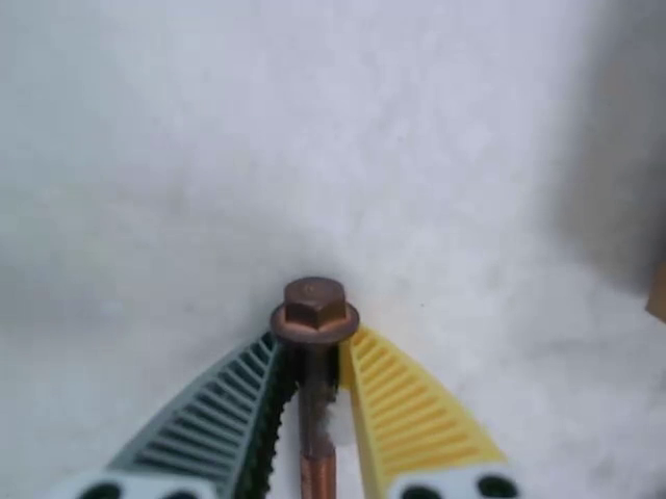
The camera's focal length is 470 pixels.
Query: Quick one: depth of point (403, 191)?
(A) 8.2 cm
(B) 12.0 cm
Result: (B)
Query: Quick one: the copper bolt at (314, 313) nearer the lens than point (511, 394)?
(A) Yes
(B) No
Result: (A)
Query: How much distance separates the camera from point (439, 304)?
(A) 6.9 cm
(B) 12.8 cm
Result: (B)
